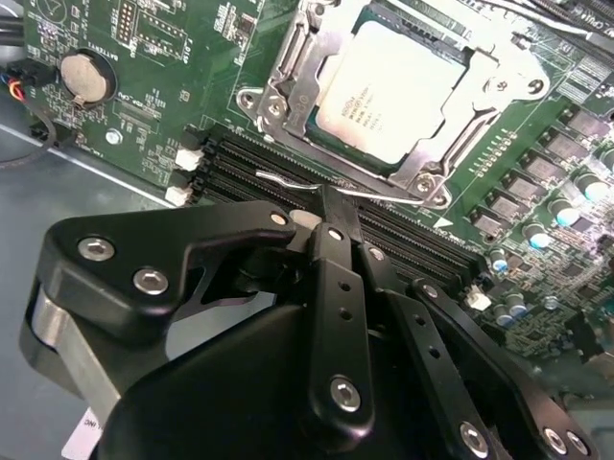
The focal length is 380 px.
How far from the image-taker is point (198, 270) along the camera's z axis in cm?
9.5

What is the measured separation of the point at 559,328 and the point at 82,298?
0.748ft

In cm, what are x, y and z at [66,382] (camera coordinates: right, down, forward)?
(-5.0, 3.2, 7.8)

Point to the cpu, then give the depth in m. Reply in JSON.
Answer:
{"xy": [392, 87], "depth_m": 0.140}

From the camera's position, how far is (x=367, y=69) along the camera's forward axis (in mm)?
138

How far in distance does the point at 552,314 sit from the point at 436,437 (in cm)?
17.1

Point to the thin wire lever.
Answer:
[284,181]

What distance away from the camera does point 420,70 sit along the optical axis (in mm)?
135

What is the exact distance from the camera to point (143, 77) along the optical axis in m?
0.161

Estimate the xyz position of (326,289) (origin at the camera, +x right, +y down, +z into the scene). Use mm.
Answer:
(5, 15, 89)

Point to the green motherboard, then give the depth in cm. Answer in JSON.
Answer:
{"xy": [167, 58], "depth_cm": 15.5}

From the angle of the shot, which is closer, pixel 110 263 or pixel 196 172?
pixel 110 263

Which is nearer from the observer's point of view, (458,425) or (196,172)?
(458,425)

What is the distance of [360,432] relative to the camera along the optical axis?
6.1 centimetres

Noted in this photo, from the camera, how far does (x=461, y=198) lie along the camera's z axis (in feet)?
0.556

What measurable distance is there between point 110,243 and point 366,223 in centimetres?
12.8

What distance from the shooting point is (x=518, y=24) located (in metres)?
0.127

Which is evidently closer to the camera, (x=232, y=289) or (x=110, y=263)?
(x=110, y=263)

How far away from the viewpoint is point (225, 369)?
6.8cm

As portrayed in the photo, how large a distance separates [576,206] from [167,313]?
169 mm
